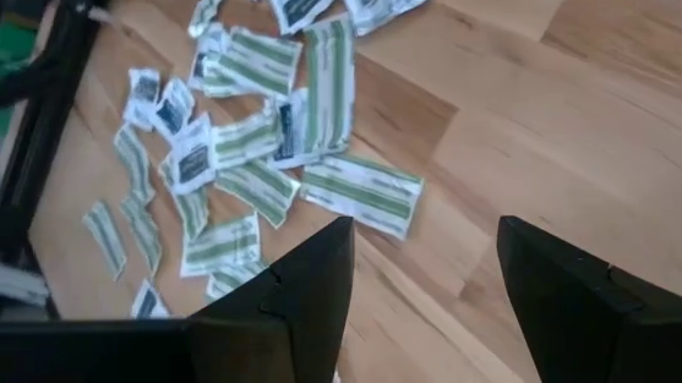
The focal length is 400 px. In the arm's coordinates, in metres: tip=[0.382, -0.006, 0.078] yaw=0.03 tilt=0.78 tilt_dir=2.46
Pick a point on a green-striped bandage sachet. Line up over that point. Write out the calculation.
Green-striped bandage sachet: pixel (97, 219)
Where the gripper would land: (530, 223)
Error right in the image ≈ -0.425 m
Error up in the image ≈ -0.005 m
Image right, in the arm's axes = (cos(yaw), sin(yaw)) = (cos(0.03), sin(0.03)) = (1.000, 0.030)
Image up, in the arm's axes = (-sin(yaw), cos(yaw)) = (-0.030, 1.000)
Move = error right × image right + error up × image up = -0.425 × (1.000, 0.030) + (-0.005) × (-0.030, 1.000) = (-0.425, -0.018) m
Goal = tip + move = (0.382, -0.006) + (-0.425, -0.018) = (-0.043, -0.024) m
Distance to move = √((-0.425)² + (-0.018)²) = 0.425 m
Already lined up (within 0.02 m)? 0.425 ≥ 0.02, so no
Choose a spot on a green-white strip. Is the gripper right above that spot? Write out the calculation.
Green-white strip: pixel (143, 225)
Where the gripper would land: (530, 223)
Error right in the image ≈ -0.332 m
Error up in the image ≈ -0.009 m
Image right, in the arm's axes = (cos(yaw), sin(yaw)) = (cos(0.03), sin(0.03)) = (1.000, 0.030)
Image up, in the arm's axes = (-sin(yaw), cos(yaw)) = (-0.030, 1.000)
Move = error right × image right + error up × image up = -0.332 × (1.000, 0.030) + (-0.009) × (-0.030, 1.000) = (-0.332, -0.019) m
Goal = tip + move = (0.382, -0.006) + (-0.332, -0.019) = (0.050, -0.025) m
Distance to move = √((-0.332)² + (-0.019)²) = 0.333 m
Lined up (within 0.02 m)? 0.333 ≥ 0.02, so no
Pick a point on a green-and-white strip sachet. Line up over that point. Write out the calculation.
Green-and-white strip sachet: pixel (358, 187)
Where the gripper would land: (530, 223)
Error right in the image ≈ -0.094 m
Error up in the image ≈ 0.019 m
Image right, in the arm's axes = (cos(yaw), sin(yaw)) = (cos(0.03), sin(0.03)) = (1.000, 0.030)
Image up, in the arm's axes = (-sin(yaw), cos(yaw)) = (-0.030, 1.000)
Move = error right × image right + error up × image up = -0.094 × (1.000, 0.030) + 0.019 × (-0.030, 1.000) = (-0.095, 0.016) m
Goal = tip + move = (0.382, -0.006) + (-0.095, 0.016) = (0.287, 0.010) m
Distance to move = √((-0.095)² + 0.016²) = 0.096 m
Already lined up (within 0.02 m)? 0.096 ≥ 0.02, so no
